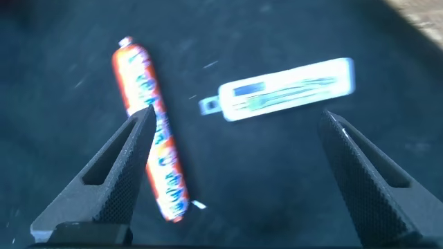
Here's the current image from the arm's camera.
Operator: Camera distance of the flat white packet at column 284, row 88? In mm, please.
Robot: 217 mm
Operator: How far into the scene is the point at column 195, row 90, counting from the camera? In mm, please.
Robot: 218 mm
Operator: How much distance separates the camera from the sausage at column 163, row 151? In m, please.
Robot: 0.203 m
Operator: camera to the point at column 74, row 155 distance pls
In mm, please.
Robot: 222 mm
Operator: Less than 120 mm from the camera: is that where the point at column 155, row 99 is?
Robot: no
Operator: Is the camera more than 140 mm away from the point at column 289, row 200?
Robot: yes
